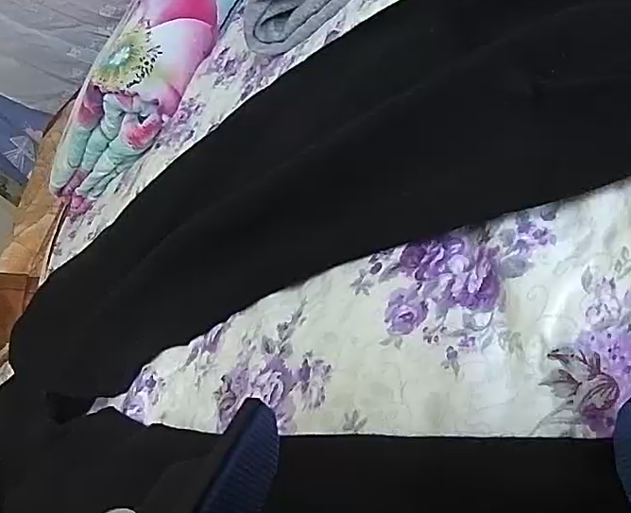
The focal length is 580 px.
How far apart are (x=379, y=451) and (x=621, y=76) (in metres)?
0.13

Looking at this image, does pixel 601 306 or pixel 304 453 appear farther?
pixel 304 453

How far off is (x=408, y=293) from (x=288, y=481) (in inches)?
2.80

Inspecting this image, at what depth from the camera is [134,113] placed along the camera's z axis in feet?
2.11

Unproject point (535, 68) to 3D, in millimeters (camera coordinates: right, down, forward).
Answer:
(72, -64, 179)

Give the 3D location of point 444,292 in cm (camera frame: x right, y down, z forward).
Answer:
(3.8, 1.1, 16.9)

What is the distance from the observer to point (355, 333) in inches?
7.49

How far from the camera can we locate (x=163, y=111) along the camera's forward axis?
0.62 metres

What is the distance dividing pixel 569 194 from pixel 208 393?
18.5 cm

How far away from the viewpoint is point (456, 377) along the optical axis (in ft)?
0.49

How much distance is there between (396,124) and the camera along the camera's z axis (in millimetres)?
221

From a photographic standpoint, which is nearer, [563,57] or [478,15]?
[563,57]

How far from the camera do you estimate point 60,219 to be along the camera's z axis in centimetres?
96.3

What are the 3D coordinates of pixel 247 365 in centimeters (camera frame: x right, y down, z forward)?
(-2.9, 4.5, 24.0)

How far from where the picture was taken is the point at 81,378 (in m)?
0.39

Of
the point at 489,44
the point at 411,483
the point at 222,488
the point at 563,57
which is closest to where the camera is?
the point at 222,488

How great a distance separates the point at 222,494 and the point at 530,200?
0.12m

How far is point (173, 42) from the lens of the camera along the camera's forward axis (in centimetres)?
61.2

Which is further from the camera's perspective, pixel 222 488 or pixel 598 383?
pixel 598 383

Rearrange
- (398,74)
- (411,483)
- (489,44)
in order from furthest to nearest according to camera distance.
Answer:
1. (398,74)
2. (489,44)
3. (411,483)

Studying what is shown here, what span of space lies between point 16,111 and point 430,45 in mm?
1565

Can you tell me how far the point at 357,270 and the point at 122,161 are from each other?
60.6 cm

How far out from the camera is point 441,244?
179mm
